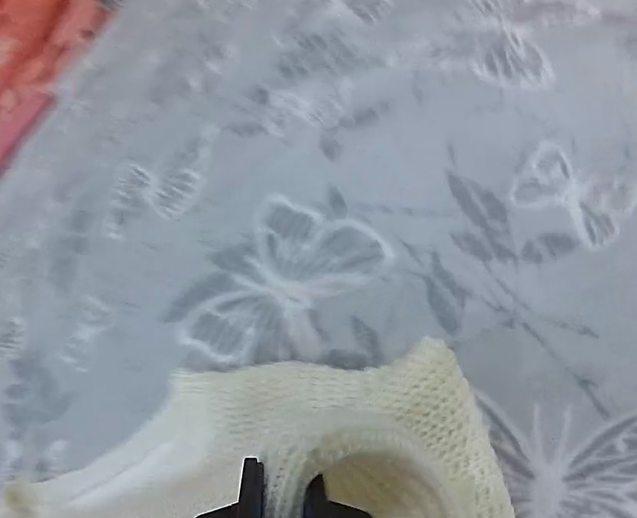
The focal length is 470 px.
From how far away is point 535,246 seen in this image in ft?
0.721

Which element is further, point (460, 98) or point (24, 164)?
point (24, 164)

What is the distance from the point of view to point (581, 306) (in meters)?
0.194

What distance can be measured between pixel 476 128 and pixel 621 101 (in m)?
0.099

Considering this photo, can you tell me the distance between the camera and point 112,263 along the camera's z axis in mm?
390

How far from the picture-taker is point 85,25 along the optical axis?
1.009 meters

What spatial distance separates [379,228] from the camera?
0.270 m

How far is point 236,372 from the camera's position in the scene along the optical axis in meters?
0.255

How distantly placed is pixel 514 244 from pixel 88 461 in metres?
0.305

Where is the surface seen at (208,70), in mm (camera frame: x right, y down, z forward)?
(-119, -221, 505)

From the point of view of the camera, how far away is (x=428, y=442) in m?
0.163

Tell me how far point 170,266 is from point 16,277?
304mm

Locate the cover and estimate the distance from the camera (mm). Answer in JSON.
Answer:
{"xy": [505, 148], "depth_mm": 259}

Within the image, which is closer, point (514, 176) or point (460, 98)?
point (514, 176)

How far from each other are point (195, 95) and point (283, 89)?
0.134 metres

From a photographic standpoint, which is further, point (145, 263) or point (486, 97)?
point (145, 263)

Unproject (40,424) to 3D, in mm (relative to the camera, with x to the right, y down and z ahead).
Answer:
(-237, 132, 334)

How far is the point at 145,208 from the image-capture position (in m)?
0.408
